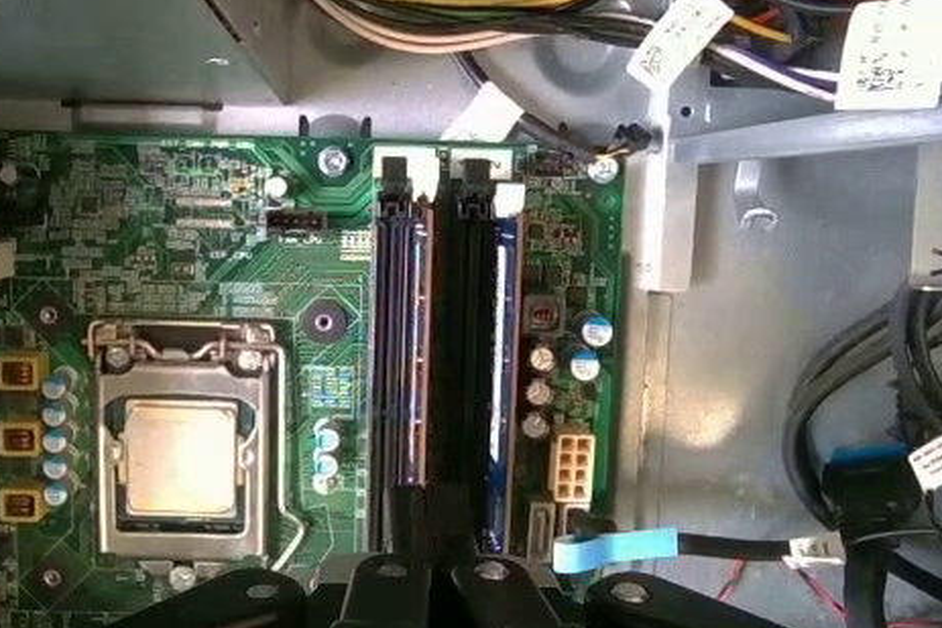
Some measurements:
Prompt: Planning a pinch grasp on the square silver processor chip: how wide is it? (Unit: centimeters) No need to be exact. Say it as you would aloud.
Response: three centimetres

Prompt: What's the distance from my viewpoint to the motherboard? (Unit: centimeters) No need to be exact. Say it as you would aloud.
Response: twenty-two centimetres

